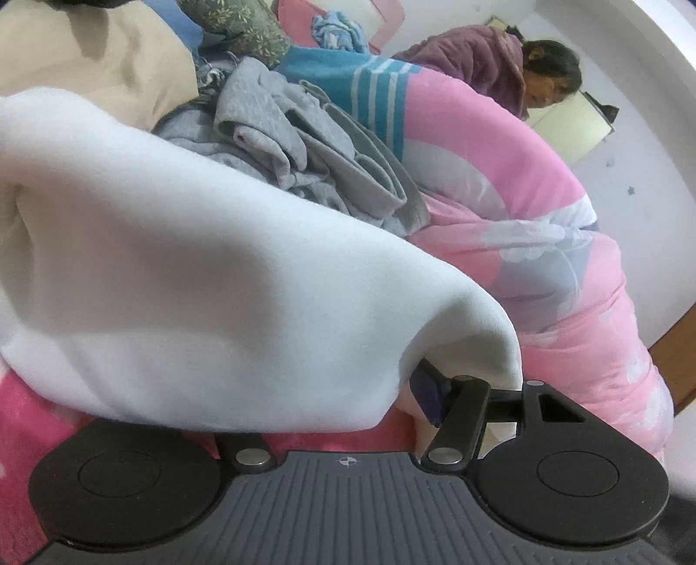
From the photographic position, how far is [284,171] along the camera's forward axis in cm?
22.5

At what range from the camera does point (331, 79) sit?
1.270ft

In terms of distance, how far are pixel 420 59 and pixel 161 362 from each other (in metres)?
0.764

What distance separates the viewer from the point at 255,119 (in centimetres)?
19.6

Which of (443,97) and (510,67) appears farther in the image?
(510,67)

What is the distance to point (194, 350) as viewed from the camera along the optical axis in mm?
67

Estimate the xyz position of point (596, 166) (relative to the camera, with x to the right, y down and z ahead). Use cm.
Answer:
(171.4, -83.9, 165.8)

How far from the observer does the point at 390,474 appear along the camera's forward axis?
0.058m

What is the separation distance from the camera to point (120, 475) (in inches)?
1.84

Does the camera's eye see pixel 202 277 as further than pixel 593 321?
No

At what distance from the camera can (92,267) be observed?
56 mm

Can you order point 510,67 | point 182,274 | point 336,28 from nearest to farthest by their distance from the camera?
point 182,274
point 510,67
point 336,28

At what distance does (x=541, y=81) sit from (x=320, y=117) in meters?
0.684

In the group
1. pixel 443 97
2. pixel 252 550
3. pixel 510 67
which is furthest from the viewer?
pixel 510 67

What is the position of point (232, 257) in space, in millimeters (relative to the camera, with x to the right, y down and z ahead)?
(-23, -6, 62)

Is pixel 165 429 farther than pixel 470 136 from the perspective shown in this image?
No

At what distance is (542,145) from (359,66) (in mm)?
275

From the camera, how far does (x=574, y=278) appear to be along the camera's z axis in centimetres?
35.0

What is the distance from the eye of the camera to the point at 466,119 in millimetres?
352

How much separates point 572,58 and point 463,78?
0.356 meters

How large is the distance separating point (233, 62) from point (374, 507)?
13.84 inches

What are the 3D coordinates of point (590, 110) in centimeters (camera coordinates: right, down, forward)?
(142.1, -104.2, 130.2)

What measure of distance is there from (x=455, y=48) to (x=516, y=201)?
461mm
